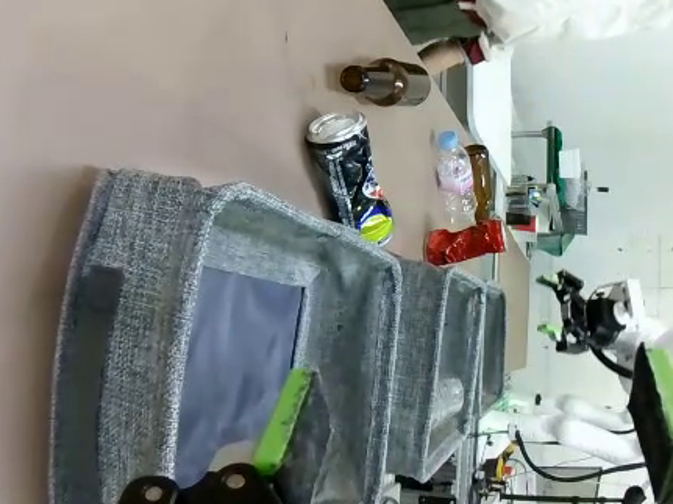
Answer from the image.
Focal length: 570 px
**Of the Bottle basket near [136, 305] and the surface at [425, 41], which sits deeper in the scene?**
The surface at [425, 41].

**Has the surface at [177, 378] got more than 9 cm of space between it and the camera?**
Yes.

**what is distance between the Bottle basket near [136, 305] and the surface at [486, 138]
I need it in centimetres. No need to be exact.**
127 cm.

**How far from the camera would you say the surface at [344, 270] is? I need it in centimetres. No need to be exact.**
48 cm.

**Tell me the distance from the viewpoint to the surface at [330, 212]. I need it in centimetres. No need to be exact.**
54 cm.

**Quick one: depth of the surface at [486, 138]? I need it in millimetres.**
1383 mm.

